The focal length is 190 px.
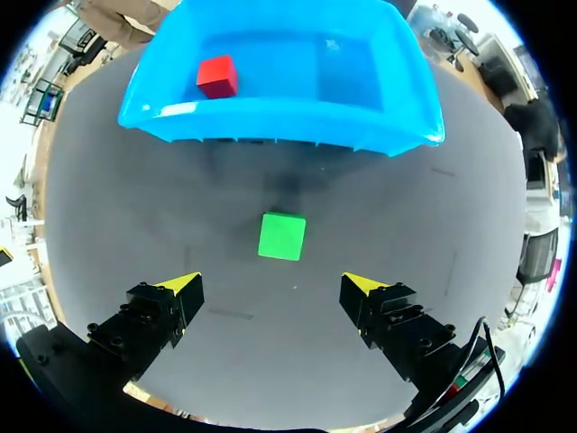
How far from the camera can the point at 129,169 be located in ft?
0.53

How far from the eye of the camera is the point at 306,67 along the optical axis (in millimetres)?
149

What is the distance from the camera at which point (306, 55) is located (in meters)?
0.15

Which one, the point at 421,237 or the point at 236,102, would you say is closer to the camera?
the point at 236,102

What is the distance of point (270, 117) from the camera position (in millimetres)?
103

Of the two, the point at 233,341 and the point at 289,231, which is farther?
the point at 233,341

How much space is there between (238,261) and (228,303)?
0.150ft

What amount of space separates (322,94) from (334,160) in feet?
0.21

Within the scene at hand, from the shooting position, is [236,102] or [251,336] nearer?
[236,102]

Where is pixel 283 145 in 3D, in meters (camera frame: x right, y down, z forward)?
(0.004, -0.055, 0.156)

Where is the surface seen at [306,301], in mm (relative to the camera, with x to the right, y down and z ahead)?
(25, 83, 158)

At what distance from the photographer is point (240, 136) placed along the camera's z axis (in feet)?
0.49

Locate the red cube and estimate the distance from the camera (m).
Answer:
[217, 76], 0.124 m

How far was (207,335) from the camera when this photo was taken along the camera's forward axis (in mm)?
164

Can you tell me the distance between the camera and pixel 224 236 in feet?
0.53

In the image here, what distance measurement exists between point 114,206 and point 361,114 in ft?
0.83

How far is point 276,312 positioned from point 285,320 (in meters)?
0.01

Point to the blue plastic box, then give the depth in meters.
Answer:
(280,122), 0.112 meters

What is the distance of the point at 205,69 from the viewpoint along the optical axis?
123mm
